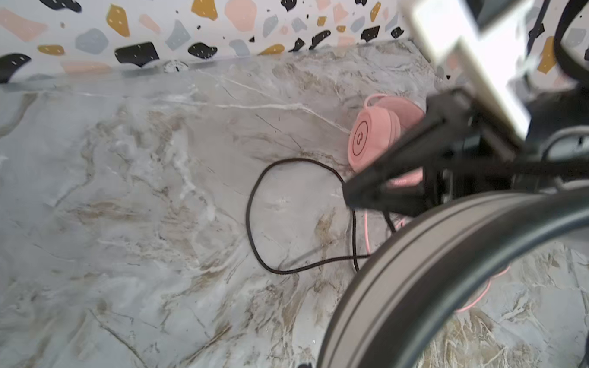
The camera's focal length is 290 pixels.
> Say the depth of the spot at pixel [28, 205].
0.35 m
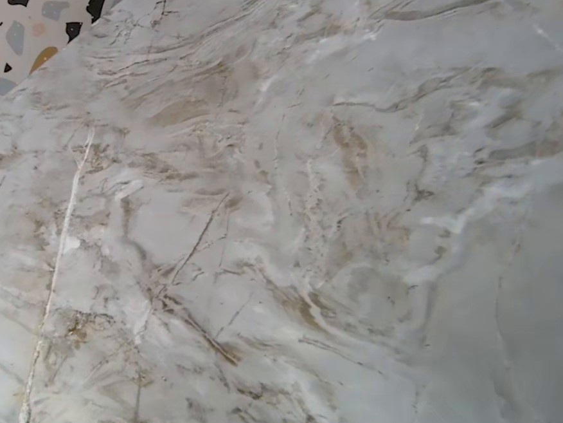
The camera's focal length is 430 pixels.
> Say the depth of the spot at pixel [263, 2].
0.50 m
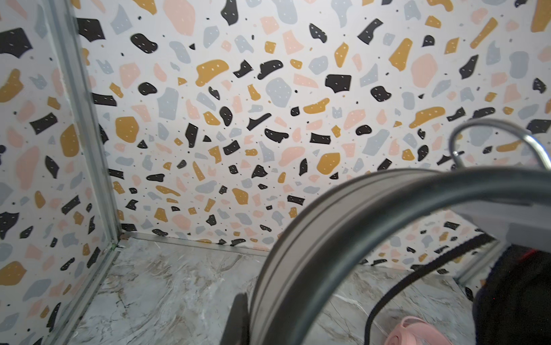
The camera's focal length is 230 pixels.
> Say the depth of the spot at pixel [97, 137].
0.50 m
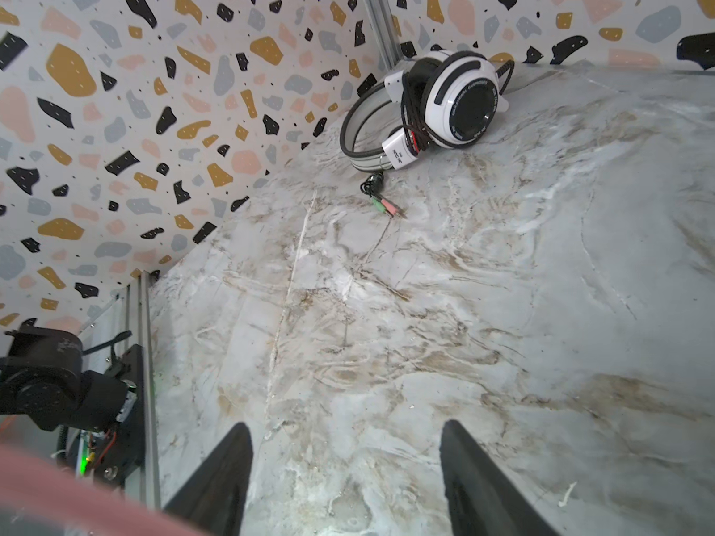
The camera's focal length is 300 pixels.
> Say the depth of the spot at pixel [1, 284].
0.52 m
